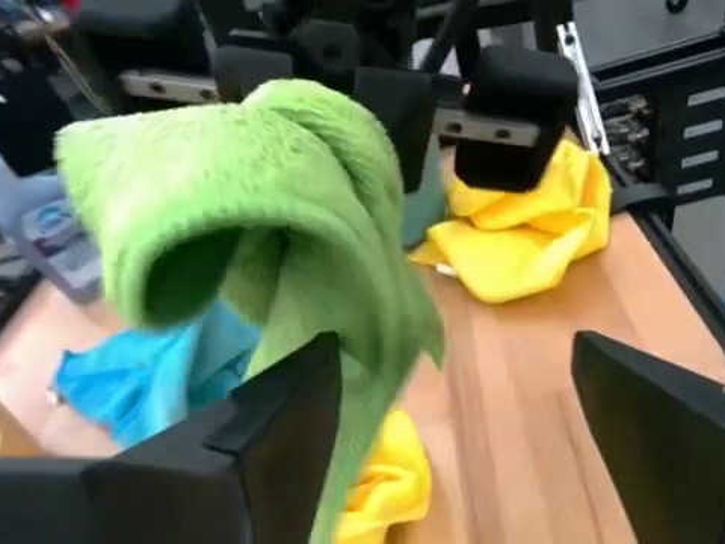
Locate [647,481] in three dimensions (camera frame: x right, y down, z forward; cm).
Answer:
(4.6, 3.4, 7.4)

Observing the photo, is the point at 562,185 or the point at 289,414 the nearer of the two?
the point at 289,414

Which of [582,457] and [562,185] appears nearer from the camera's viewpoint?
[582,457]

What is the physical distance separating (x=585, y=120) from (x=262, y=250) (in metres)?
0.511

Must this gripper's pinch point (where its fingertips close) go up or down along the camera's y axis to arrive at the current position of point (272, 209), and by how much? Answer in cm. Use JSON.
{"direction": "up", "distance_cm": 3.2}

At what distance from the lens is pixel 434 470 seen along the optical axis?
0.314 metres

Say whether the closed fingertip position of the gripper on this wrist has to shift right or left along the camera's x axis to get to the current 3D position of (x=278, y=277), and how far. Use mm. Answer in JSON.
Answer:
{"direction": "left", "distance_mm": 42}

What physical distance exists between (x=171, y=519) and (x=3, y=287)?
80.1 cm

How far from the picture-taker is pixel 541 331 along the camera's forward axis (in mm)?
367

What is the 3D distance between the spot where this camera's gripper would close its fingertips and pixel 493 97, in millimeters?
113

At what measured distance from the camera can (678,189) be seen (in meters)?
0.639

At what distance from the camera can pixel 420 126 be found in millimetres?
172

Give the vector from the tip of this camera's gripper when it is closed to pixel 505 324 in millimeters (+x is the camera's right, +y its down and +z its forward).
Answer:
(94, 22, 277)

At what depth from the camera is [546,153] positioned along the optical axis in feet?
0.625

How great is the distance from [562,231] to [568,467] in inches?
8.28

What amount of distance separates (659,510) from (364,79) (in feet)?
0.493

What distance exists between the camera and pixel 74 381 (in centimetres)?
50.5

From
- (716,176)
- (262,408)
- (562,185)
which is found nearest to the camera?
(262,408)

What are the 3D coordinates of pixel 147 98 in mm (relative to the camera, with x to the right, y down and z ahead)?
(-85, -69, 205)

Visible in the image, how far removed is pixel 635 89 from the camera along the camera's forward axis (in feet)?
1.891

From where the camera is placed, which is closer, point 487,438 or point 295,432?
point 295,432

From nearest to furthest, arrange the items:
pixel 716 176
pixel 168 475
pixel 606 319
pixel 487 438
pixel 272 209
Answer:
pixel 168 475
pixel 272 209
pixel 487 438
pixel 606 319
pixel 716 176

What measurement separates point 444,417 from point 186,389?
196mm

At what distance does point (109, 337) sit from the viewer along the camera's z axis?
551mm

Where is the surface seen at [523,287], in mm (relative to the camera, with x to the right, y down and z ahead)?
(129, 13, 382)

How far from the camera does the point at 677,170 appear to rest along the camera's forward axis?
24.50 inches

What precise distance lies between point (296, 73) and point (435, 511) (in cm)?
25.6
